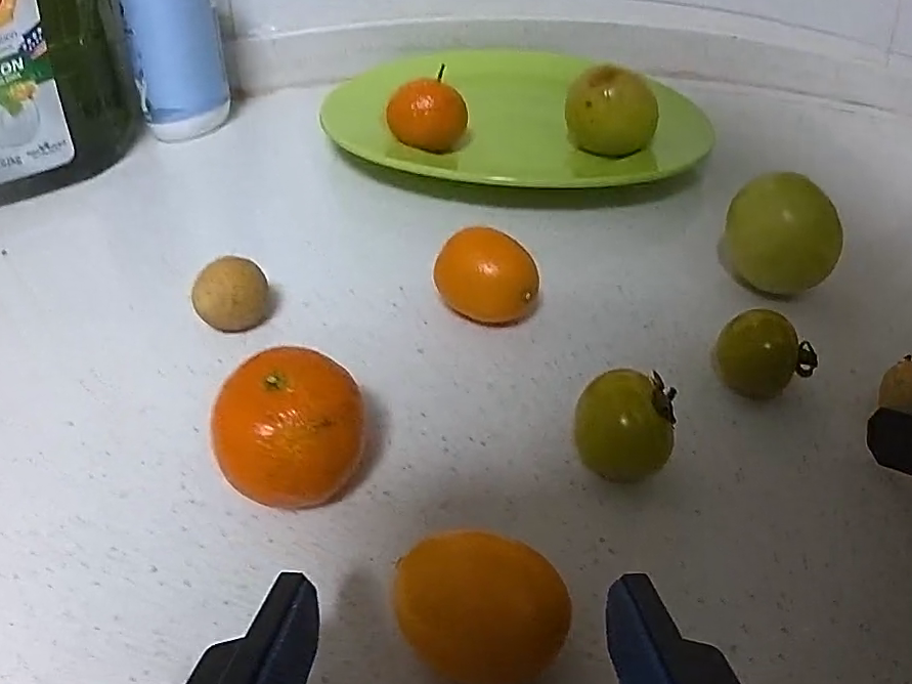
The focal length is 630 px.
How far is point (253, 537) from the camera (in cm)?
15.8
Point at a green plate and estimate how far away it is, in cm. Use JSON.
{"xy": [517, 142], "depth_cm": 31.1}
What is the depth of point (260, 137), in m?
0.338
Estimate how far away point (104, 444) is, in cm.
17.9
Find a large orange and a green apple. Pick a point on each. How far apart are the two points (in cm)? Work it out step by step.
Large orange: at (290, 416), depth: about 14.4 cm
Green apple: at (613, 115), depth: about 27.3 cm
Offset in the image plane: about 18.7 cm
Depth offset = 27.3 - 14.4 = 12.9 cm
Distance = sqrt(offset in the image plane^2 + depth offset^2) = sqrt(18.7^2 + 12.9^2) = 22.7 cm
